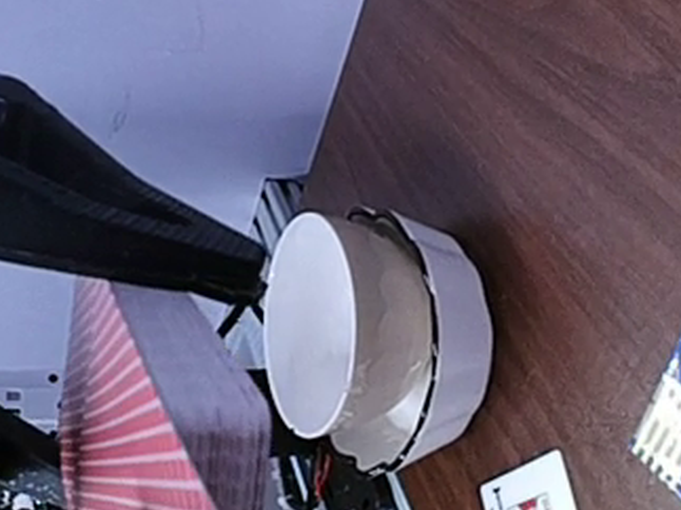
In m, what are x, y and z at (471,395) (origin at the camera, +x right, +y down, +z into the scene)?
(0.063, 0.067, 0.337)

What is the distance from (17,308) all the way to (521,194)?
48.2 centimetres

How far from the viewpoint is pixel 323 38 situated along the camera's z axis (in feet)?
1.78

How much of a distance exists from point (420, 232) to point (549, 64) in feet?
0.33

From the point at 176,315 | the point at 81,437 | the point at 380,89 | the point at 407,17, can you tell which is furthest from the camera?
the point at 380,89

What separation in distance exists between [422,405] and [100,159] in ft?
0.72

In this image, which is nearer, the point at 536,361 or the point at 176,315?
the point at 176,315

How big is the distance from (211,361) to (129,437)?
1.9 cm

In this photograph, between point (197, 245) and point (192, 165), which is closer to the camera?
point (197, 245)

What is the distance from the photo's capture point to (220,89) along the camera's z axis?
550 mm

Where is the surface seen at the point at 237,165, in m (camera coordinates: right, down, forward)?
(-0.088, -0.077, 0.607)

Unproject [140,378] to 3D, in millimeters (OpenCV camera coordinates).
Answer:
(-26, 17, 91)

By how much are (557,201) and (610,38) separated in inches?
2.92

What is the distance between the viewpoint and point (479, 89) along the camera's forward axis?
357 mm

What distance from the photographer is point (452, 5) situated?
14.81 inches

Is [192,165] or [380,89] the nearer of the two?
[380,89]

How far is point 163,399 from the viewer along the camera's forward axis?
8.3 centimetres

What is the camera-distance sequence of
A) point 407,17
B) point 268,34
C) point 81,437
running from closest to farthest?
point 81,437 < point 407,17 < point 268,34

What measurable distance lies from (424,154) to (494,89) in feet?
0.23

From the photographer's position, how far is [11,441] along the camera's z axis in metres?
0.17

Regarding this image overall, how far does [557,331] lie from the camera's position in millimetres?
306

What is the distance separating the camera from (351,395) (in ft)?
1.06

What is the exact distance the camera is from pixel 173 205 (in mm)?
135
